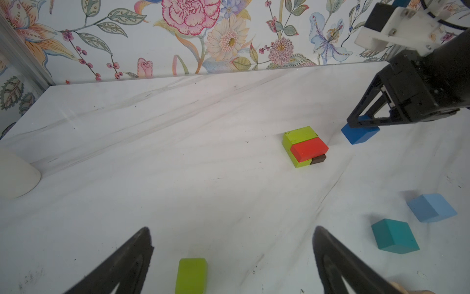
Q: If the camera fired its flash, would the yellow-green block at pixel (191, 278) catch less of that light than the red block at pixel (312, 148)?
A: No.
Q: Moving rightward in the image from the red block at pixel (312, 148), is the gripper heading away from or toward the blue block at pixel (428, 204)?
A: Toward.
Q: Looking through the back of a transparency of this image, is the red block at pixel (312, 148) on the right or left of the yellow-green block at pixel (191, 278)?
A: Left.
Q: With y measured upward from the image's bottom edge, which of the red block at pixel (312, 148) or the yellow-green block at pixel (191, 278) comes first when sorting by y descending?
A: The red block.
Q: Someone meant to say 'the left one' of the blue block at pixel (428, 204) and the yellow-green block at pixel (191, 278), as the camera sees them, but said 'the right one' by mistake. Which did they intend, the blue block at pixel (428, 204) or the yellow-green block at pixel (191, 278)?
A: The yellow-green block.
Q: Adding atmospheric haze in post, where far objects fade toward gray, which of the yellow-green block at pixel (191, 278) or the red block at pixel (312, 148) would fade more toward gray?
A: The red block.
